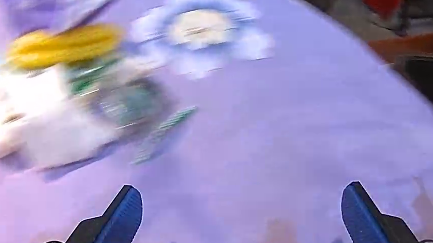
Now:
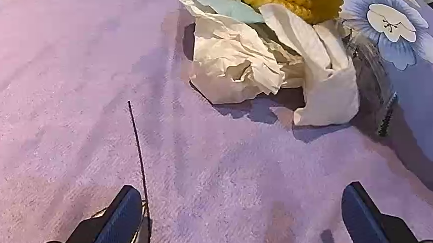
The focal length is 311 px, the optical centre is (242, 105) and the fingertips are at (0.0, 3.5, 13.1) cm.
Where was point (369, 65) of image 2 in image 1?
[114, 93]
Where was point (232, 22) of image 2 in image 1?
out of view
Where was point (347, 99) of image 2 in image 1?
[74, 136]
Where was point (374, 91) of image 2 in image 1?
[125, 117]
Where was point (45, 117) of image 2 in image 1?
out of view
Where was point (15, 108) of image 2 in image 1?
out of view
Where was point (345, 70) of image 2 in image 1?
[50, 112]
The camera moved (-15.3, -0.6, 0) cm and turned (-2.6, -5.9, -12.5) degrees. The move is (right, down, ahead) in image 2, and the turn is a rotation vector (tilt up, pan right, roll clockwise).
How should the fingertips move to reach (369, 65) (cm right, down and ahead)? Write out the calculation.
Same point in image 1: (114, 93)
Lens distortion: noticeable, but triangulation still works here
With the camera's turn undone = (114, 93) rotated by (2.6, 5.9, 12.5) degrees = (156, 56)
Disparity in x = 156 - 369 = -213 px
Pixels from centre = 156 - 242 = -86 px
Depth = (focal length * move right - pixels from centre * move ahead) / disparity = (311 * (-15.3) - (-86) * 0) / (-213) = (-4758.3 - 0) / (-213) = -4758.3 / (-213) = 22.3 cm
Right of the camera: about 9.7 cm
Down from the camera: about -3.1 cm
From the fingertips = (right, down, depth) - fingertips = (9.7, -3.1, 22.3) - (0.0, 3.5, 13.1) = (9.7, -6.6, 9.2) cm
Would closing now pinch that exact spot? no
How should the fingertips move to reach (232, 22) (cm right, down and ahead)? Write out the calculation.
Same point in image 1: out of view, so can't triangulate
Estimated depth: about 18.1 cm
Right of the camera = (x - centre x) * depth / focal length = (232 - 242) * 18.1 / 311 = -0.6 cm
Down from the camera = (y - centre y) * depth / focal length = (22 - 105) * 18.1 / 311 = -4.8 cm
From the fingertips = (right, down, depth) - fingertips = (-0.6, -4.8, 18.1) - (0.0, 3.5, 13.1) = (-0.6, -8.3, 5.0) cm
Would closing now pinch that exact spot? no
